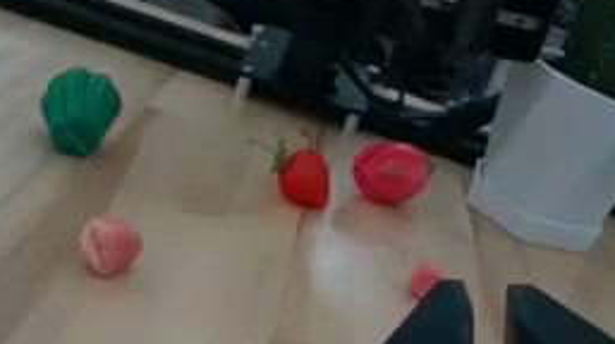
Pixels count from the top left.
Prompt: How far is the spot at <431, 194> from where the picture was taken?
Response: roughly 0.673 m

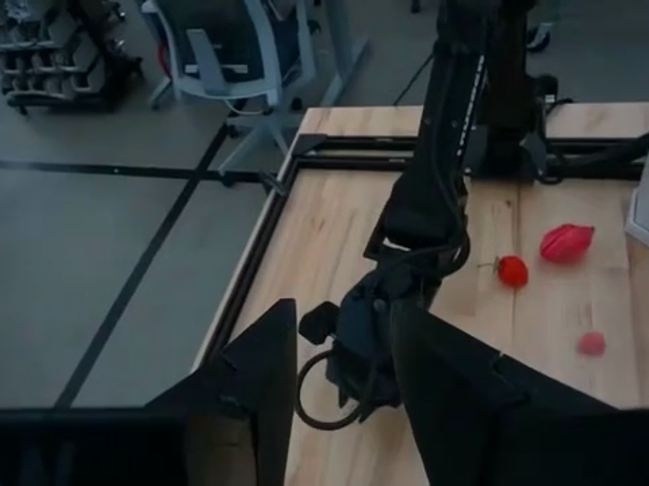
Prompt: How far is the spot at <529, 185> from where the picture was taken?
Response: roughly 0.727 m

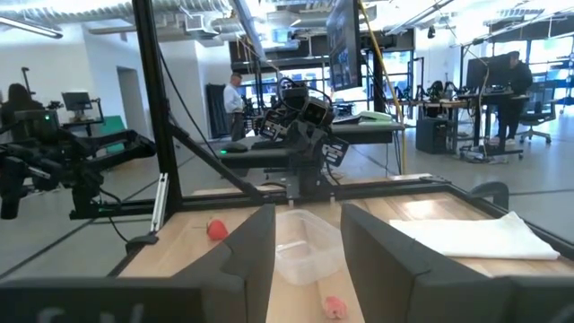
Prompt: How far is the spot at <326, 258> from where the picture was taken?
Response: roughly 0.424 m

